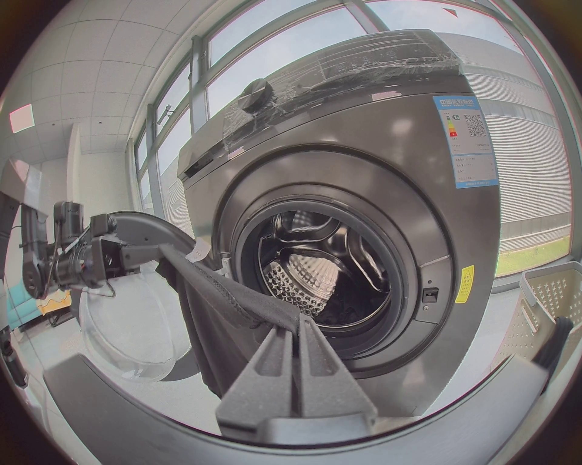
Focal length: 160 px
(1) i need the depth for point column 332, row 147
Solution: approximately 17.7 centimetres
(2) i need the depth for point column 291, row 111
Solution: approximately 18.0 centimetres
(3) i need the depth for point column 378, row 110
Solution: approximately 13.7 centimetres
(4) i need the depth for point column 433, row 263
Solution: approximately 15.3 centimetres
(5) i need the depth for point column 376, row 172
Solution: approximately 16.3 centimetres
(6) i need the depth for point column 285, row 107
Solution: approximately 18.0 centimetres
(7) Tell me the distance between the camera and point column 351, row 156.
Solution: approximately 17.1 centimetres
